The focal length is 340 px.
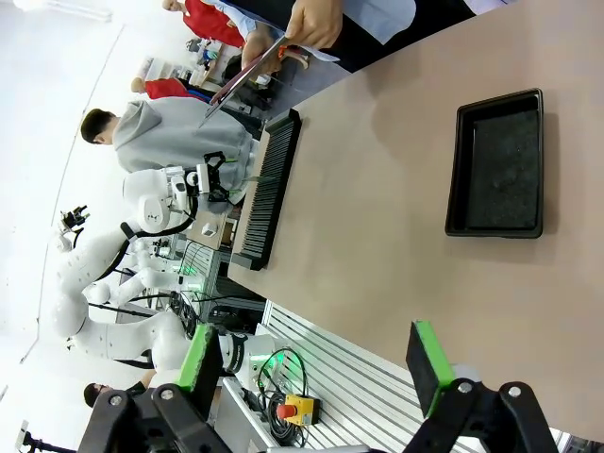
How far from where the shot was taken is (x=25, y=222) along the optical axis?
392.4 centimetres

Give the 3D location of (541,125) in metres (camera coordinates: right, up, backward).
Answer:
(0.281, 0.129, -0.316)

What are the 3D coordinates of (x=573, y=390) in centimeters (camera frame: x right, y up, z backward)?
(27.7, -16.0, -24.1)

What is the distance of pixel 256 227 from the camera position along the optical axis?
102.1 cm

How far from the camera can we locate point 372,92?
0.69 meters

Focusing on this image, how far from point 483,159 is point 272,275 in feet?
2.08

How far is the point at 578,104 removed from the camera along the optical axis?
11.41 inches

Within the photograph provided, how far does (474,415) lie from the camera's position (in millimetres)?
88

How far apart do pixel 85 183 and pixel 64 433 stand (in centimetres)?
356.7

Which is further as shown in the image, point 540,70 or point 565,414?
point 540,70

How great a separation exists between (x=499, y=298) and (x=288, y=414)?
25.29 inches

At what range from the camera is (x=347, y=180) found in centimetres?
70.0

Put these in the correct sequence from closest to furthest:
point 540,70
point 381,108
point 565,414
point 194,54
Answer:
point 565,414 → point 540,70 → point 381,108 → point 194,54

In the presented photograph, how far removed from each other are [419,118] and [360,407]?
0.62 meters

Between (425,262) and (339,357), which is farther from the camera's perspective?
(339,357)

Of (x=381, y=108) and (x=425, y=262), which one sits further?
(x=381, y=108)

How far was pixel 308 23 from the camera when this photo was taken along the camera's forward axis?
1.718 feet

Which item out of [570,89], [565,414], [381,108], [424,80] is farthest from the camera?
[381,108]

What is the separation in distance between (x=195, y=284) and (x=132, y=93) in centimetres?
408.2

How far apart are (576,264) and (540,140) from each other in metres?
0.15

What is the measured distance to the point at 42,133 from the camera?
3934mm

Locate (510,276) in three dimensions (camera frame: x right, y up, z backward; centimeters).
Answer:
(24.6, -5.1, -35.0)

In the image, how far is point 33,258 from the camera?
13.169ft
